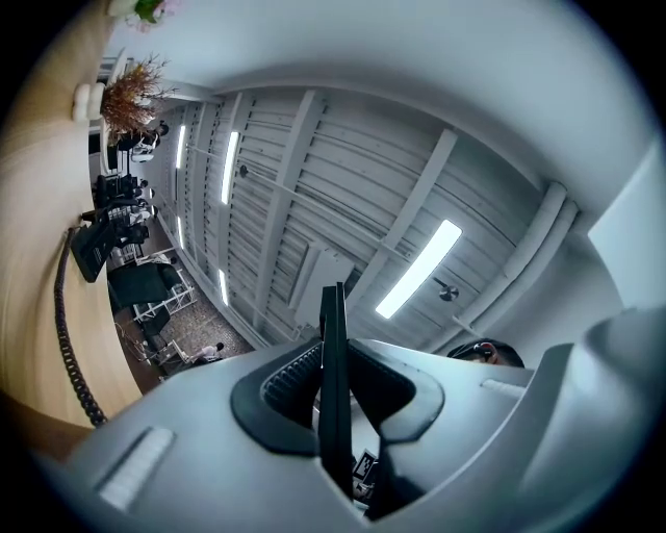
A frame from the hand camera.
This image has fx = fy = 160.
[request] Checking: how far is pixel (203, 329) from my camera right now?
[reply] ~3.51 m
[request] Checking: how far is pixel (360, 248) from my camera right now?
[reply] ~2.15 m
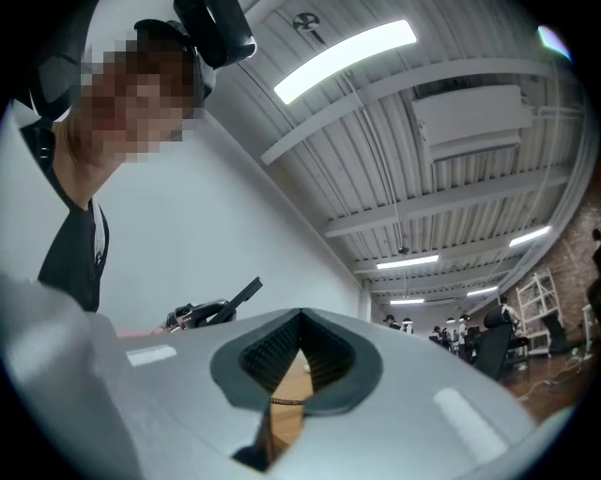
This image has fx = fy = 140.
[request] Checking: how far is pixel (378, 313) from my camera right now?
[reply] ~4.76 m
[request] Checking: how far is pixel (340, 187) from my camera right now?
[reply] ~2.14 m
